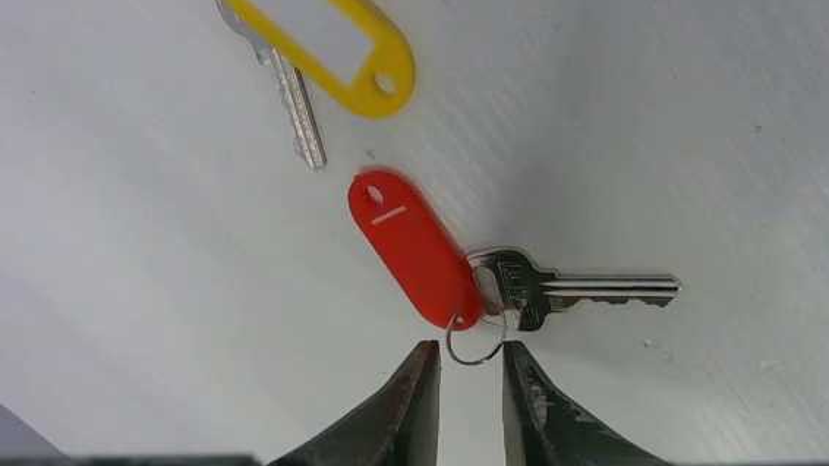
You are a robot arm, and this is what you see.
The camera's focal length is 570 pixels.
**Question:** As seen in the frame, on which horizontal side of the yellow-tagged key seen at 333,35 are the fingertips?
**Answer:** right

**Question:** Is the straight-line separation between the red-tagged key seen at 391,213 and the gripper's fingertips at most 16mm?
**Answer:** no

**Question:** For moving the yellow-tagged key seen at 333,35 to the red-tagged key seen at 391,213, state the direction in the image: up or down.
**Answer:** down

